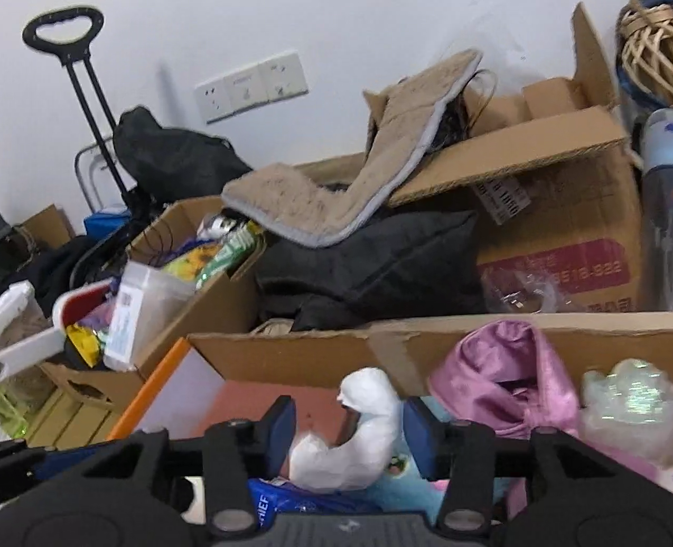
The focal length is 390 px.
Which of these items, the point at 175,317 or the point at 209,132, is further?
the point at 209,132

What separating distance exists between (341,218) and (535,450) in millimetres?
252

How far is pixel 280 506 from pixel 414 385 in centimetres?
10.5

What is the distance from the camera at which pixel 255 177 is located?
1.453ft

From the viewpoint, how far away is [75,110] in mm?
864

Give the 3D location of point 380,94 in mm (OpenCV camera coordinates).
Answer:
(52, -220, 445)

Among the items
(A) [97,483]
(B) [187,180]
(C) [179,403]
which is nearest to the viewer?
(A) [97,483]

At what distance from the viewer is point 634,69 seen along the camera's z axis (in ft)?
1.325

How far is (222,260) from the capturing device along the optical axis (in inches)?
15.03

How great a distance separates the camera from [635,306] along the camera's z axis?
10.95 inches

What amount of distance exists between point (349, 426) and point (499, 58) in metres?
0.579

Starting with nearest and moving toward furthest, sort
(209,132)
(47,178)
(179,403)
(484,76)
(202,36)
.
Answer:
1. (179,403)
2. (484,76)
3. (202,36)
4. (209,132)
5. (47,178)

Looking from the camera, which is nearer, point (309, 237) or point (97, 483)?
point (97, 483)

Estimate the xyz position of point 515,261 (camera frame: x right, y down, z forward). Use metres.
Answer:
(0.165, -0.014, 0.338)

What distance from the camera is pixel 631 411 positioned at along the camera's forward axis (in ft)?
0.432

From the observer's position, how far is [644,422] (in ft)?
0.415

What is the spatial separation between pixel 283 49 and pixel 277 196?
457 millimetres

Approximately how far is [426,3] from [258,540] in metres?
0.734

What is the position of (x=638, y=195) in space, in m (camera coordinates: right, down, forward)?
(0.282, -0.082, 0.285)

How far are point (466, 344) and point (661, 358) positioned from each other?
111mm

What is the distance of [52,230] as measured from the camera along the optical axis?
3.692 feet

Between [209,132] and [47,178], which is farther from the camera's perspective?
[47,178]

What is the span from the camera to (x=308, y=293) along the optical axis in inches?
11.62
